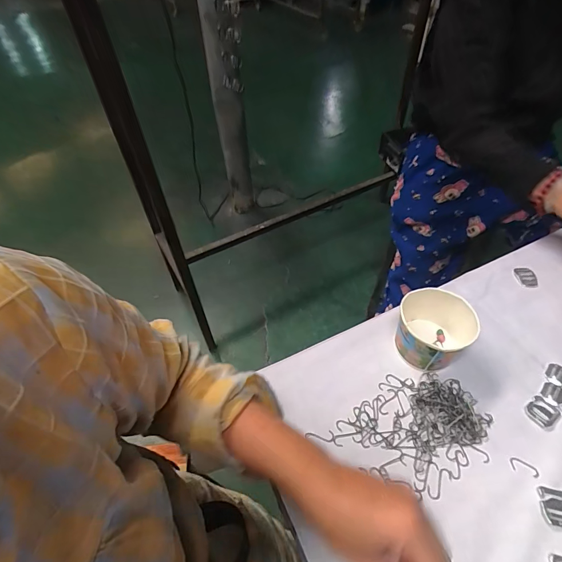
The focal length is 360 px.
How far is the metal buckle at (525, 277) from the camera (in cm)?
58.2
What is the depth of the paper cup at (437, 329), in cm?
47.8
